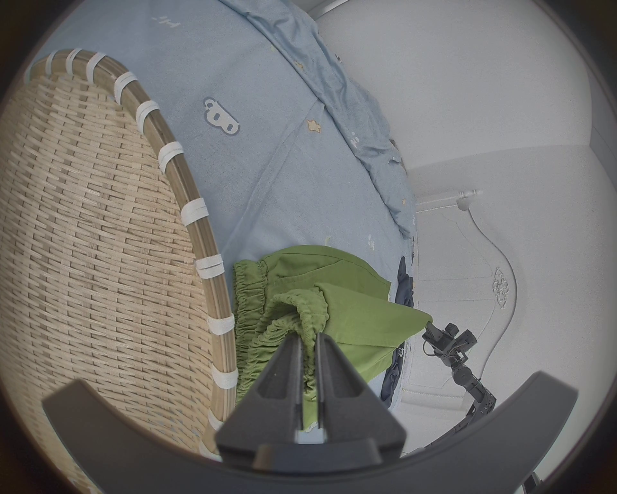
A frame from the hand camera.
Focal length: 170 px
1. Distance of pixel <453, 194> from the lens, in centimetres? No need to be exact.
Looks like 98cm.
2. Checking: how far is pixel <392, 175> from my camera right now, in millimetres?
About 551mm.
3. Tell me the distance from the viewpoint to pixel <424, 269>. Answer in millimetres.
Estimated at 948mm.
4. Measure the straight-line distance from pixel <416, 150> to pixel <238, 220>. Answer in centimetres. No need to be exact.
Around 176cm, point to point.
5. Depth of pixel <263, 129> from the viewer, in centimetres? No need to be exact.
Estimated at 19cm.
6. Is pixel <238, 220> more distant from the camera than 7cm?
yes
